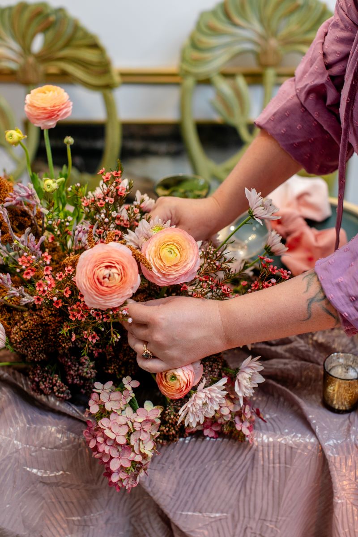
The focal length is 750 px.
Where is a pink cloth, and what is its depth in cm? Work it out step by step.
Location: (296, 225)
Opposite edges: (297, 175), (308, 269)
Apparent span = √((308 − 297)² + (269 − 175)²) = 95 px
Real span ≈ 17.6 cm
Distance = focal length × real span / apparent span = 750 × 17.6 / 95 = 138.9 cm
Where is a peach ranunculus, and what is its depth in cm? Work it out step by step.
Location: (107, 275)
Opposite edges: (95, 307), (118, 244)
Apparent span = √((118 − 95)² + (307 − 244)²) = 67 px
Real span ≈ 7.2 cm
Distance = focal length × real span / apparent span = 750 × 7.2 / 67 = 80.6 cm
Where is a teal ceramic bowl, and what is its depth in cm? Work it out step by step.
Location: (183, 186)
Opposite edges: (155, 186), (209, 186)
Apparent span = 209 − 155 = 54 px
Real span ≈ 9.5 cm
Distance = focal length × real span / apparent span = 750 × 9.5 / 54 = 131.9 cm
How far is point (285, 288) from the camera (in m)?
0.91
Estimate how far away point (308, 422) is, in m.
1.00
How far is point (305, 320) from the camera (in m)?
0.90
